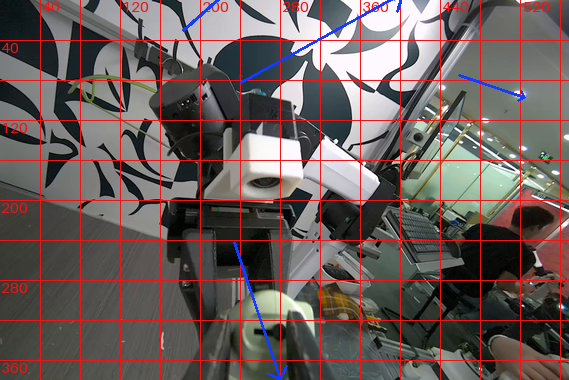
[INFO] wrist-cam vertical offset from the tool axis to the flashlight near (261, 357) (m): down by 0.008
